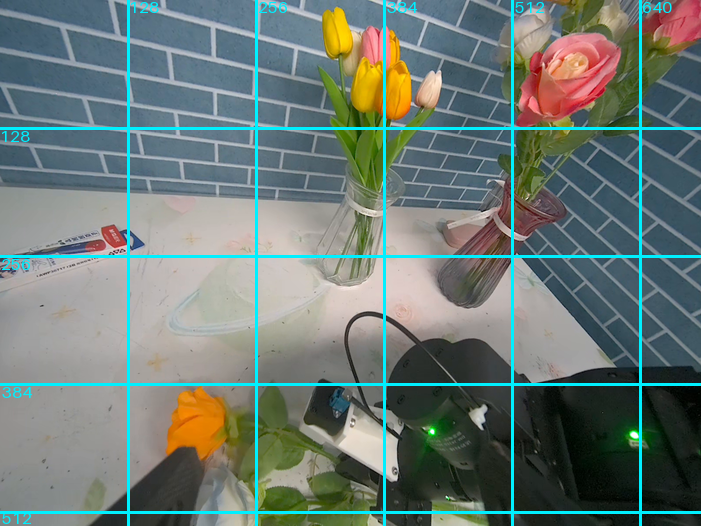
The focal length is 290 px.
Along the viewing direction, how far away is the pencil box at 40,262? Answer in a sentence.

The pencil box at 40,262 appears at a camera distance of 0.372 meters.

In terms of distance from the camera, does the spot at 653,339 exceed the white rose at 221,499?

Yes.

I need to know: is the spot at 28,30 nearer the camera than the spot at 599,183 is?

Yes.

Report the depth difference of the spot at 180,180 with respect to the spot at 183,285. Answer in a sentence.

The additional distance from the camera to the spot at 180,180, beyond the spot at 183,285, is 0.138 meters.

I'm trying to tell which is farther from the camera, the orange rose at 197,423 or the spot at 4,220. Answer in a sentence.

In terms of distance to the camera, between the orange rose at 197,423 and the spot at 4,220 the larger belongs to the spot at 4,220.

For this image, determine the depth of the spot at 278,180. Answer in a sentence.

The camera sees the spot at 278,180 at a depth of 0.635 meters.

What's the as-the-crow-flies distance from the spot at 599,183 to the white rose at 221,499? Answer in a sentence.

The white rose at 221,499 lies at a distance from the spot at 599,183 of about 0.872 meters.

